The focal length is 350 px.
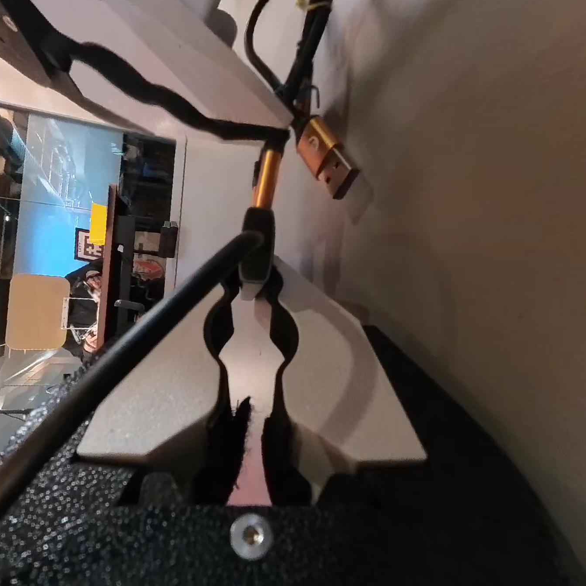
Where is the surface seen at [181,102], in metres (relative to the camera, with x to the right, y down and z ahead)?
(-0.043, -0.072, 0.128)

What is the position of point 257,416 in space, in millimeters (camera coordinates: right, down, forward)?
(-22, 68, 193)

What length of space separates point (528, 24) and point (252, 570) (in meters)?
0.11

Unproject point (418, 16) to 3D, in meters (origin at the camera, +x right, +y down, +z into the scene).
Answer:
(0.036, -0.081, 0.110)

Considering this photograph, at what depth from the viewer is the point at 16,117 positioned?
324.0cm

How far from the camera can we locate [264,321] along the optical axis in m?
0.20

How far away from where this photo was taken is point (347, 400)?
0.251 feet

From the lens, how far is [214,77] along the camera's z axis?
0.358ft

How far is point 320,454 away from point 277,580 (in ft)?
0.08

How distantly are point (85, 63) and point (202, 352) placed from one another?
126 millimetres

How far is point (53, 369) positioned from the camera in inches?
129.35

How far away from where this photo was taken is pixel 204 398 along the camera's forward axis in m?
0.07

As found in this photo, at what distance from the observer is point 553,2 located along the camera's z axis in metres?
0.08

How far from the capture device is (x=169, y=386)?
0.242 ft

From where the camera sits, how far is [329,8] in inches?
5.10

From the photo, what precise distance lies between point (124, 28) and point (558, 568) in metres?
0.15
